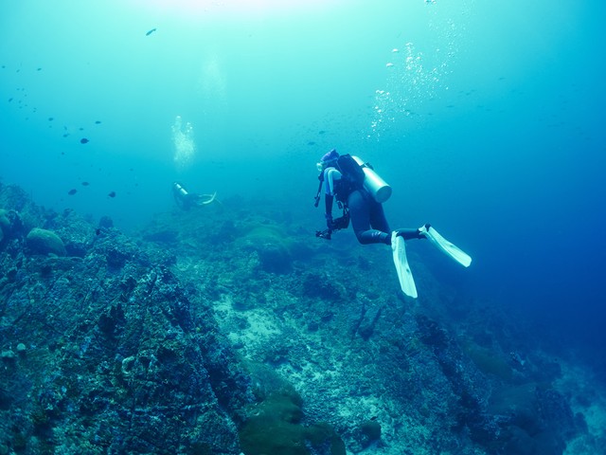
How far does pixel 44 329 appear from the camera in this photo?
834cm

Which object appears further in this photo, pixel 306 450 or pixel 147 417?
pixel 306 450

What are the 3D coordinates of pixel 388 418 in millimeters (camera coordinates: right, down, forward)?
(2642, 5883, 9359)

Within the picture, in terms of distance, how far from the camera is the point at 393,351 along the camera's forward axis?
1143 cm

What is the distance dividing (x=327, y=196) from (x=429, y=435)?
794cm

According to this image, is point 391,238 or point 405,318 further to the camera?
point 405,318

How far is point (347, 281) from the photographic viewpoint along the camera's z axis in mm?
17141

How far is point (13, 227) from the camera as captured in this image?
1605cm

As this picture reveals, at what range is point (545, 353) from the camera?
75.6 ft

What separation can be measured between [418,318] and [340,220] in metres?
7.22

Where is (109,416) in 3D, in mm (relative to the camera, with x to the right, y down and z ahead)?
(-2923, 2852, 4582)

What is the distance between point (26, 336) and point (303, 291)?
10.4 metres

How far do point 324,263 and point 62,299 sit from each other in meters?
14.2

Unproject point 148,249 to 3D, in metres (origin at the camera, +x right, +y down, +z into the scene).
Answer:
(-9.06, 1.30, 17.77)

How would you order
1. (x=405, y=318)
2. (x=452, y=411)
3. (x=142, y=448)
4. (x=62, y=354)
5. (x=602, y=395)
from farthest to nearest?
1. (x=602, y=395)
2. (x=405, y=318)
3. (x=452, y=411)
4. (x=62, y=354)
5. (x=142, y=448)

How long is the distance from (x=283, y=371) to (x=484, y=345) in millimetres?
14748

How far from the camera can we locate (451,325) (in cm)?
1939

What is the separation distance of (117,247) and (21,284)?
3.94 m

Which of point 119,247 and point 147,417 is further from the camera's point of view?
point 119,247

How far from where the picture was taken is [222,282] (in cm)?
1596

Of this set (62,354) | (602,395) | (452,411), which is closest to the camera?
(62,354)

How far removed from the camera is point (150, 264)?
14047 millimetres

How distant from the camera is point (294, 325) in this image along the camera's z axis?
13250 millimetres
